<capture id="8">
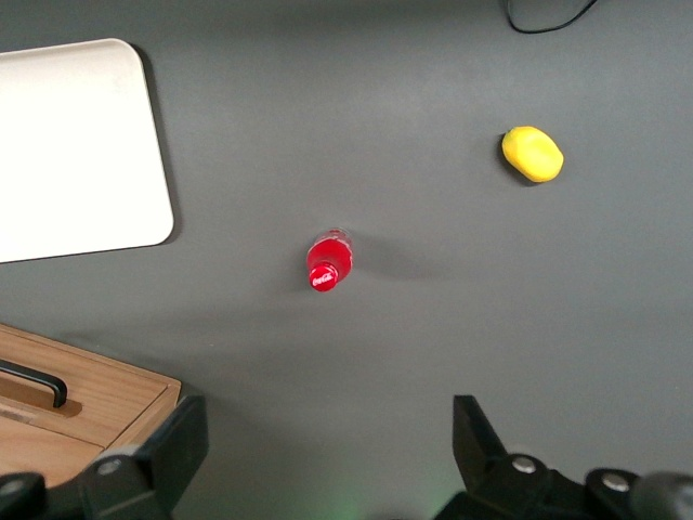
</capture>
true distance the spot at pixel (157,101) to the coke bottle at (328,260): 32 centimeters
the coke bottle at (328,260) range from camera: 46 centimeters
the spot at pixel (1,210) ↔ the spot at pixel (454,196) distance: 63 centimeters
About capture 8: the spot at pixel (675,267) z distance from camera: 58 centimeters
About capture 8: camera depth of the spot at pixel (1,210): 57 centimeters
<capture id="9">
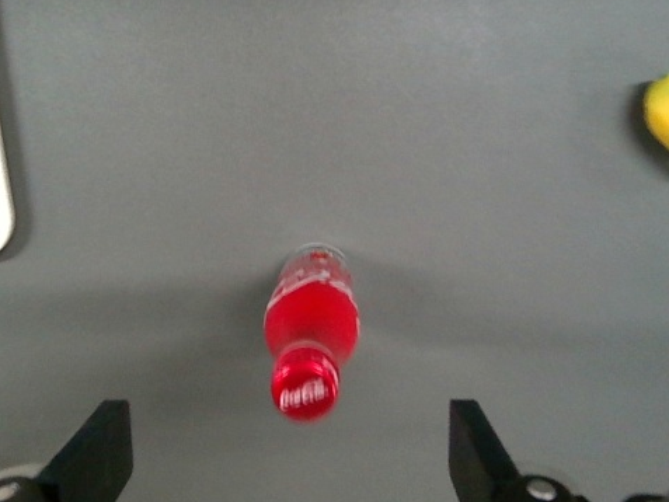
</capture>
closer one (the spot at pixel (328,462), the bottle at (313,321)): the bottle at (313,321)
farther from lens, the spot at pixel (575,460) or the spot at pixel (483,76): the spot at pixel (575,460)
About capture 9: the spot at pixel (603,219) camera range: 39 centimeters
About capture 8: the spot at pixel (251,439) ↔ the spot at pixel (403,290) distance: 33 centimeters
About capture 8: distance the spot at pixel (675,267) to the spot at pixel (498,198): 27 centimeters
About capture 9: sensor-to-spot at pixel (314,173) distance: 38 centimeters
